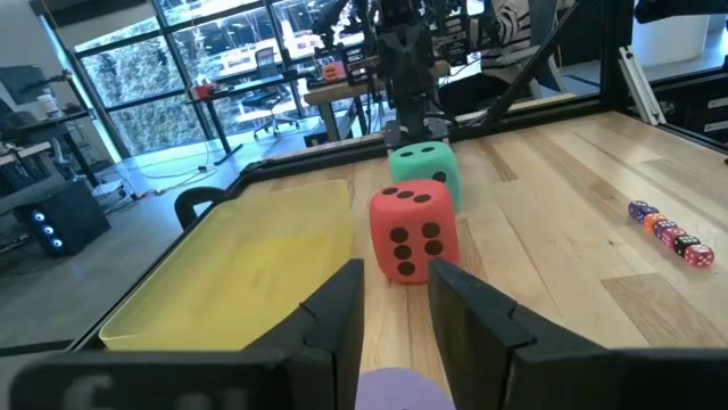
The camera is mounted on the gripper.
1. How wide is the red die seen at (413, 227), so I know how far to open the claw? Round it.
roughly 8 centimeters
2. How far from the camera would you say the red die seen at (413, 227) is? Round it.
roughly 33 centimeters
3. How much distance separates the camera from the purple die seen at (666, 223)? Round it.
roughly 34 centimeters
